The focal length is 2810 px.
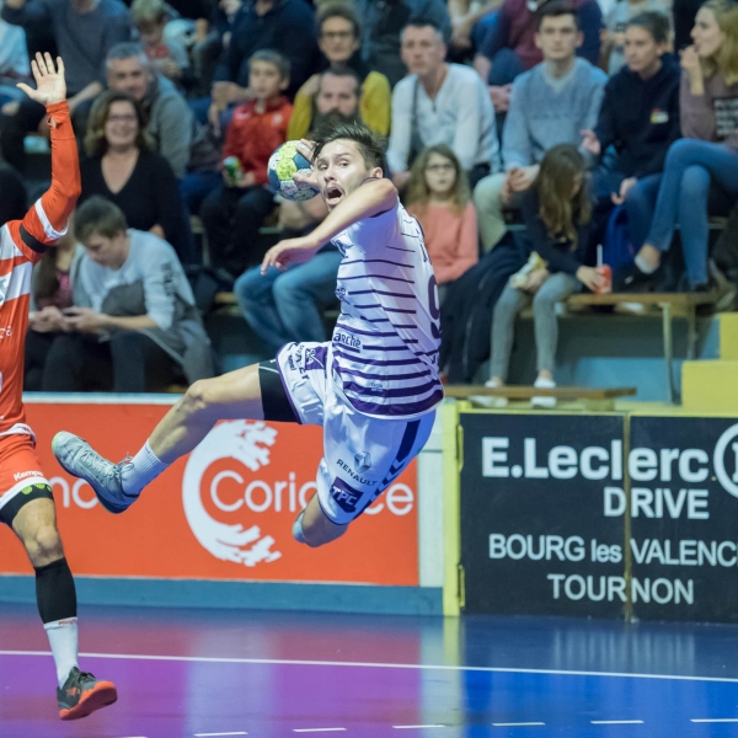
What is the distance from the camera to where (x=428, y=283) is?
10.7 metres

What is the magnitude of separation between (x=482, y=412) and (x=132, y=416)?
2197mm

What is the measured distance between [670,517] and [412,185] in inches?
127

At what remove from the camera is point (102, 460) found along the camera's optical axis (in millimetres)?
11805

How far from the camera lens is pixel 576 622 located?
15.5m

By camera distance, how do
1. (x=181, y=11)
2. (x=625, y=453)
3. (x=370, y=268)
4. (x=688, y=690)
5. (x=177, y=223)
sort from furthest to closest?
(x=181, y=11) > (x=177, y=223) > (x=625, y=453) > (x=688, y=690) > (x=370, y=268)

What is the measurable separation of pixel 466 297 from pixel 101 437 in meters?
2.36

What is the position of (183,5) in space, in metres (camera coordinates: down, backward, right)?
(-2.94, -22.72, -1.49)

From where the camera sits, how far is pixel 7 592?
17234mm

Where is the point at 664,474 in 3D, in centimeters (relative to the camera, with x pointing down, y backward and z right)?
(57, -1536, 161)

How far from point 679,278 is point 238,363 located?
3.37 metres

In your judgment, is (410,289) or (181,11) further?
(181,11)

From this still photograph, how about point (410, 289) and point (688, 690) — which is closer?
point (410, 289)

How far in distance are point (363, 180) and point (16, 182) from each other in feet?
30.6

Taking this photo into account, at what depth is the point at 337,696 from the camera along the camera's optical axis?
12672 millimetres

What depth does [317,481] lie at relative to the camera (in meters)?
11.5

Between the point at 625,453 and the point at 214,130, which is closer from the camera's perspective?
the point at 625,453

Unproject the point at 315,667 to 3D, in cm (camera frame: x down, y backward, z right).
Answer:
(147, -1384, -26)

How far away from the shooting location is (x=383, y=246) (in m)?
10.3

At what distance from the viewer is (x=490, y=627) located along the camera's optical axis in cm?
1545

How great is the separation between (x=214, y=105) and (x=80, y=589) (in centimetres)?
458

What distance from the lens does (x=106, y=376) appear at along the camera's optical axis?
1812cm

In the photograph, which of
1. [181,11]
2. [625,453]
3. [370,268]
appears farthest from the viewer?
[181,11]
